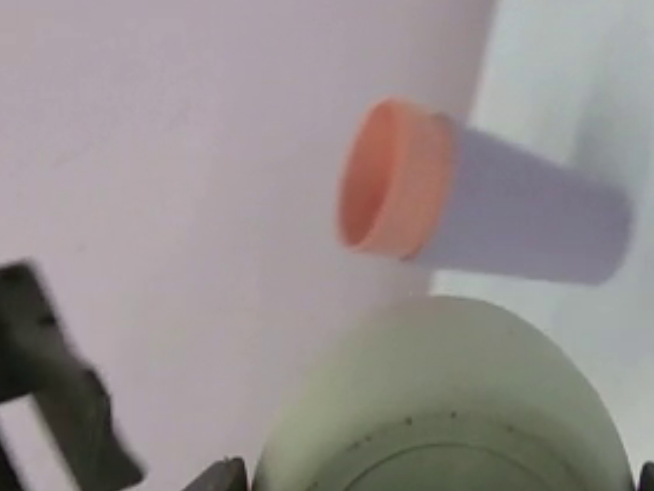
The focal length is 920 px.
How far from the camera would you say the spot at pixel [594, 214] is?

around 20.6 in

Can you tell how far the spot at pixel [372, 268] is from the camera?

around 33.4 in

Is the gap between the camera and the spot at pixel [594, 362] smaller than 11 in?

no

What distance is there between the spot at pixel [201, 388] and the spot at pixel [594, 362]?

around 15.3 in

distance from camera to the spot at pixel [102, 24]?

around 30.6 in

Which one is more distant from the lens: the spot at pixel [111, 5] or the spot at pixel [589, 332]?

the spot at pixel [111, 5]

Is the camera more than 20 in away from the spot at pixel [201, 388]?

yes

